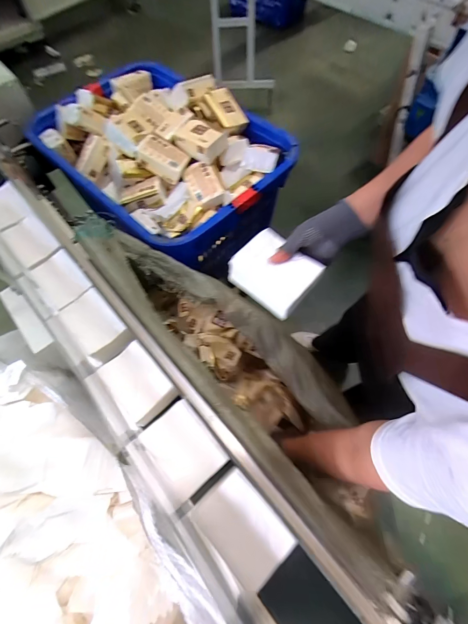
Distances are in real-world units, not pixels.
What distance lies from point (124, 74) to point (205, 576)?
1254 millimetres

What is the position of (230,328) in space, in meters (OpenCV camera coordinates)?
(-0.007, 0.036, 0.668)

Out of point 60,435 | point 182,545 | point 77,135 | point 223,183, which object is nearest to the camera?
point 182,545

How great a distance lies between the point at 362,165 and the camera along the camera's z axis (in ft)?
7.04

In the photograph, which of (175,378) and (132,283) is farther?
(132,283)

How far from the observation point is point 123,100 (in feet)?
2.98

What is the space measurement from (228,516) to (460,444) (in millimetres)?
325

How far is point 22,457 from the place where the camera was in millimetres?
675

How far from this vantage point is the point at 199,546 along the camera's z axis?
394 millimetres

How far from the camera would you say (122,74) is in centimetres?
93.4

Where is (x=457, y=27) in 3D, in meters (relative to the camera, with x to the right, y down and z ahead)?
(0.746, -0.948, 0.986)

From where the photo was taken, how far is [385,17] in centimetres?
117.0

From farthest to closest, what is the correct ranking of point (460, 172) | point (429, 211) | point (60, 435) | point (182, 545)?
point (60, 435)
point (182, 545)
point (429, 211)
point (460, 172)

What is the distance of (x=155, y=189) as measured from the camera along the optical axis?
2.653 feet

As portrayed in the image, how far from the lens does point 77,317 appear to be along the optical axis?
56.3cm

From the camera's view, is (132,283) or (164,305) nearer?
(132,283)

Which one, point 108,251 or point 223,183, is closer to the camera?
point 108,251

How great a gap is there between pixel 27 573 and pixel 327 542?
0.66 metres

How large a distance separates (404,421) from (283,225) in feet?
6.86

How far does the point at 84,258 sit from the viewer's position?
0.61m

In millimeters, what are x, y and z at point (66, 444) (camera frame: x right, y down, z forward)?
(-401, 317, 709)

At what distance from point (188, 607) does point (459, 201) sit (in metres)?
0.52

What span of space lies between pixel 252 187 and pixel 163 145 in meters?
0.28
